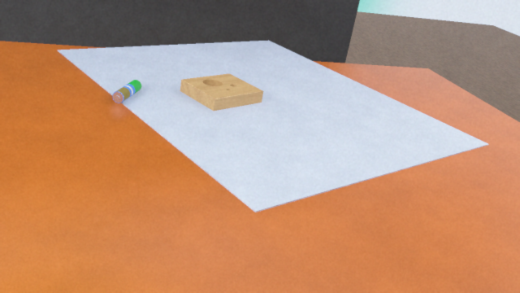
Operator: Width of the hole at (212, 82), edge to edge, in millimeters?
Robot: 25 millimeters
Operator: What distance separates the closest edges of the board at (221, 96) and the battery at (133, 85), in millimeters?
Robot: 51 millimeters
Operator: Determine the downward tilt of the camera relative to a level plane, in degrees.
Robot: 25 deg
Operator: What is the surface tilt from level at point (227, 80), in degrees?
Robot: 0 deg
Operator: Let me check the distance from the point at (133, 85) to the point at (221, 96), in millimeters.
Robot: 105 millimeters
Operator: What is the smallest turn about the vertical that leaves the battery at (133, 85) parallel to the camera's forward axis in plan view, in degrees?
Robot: 9 deg
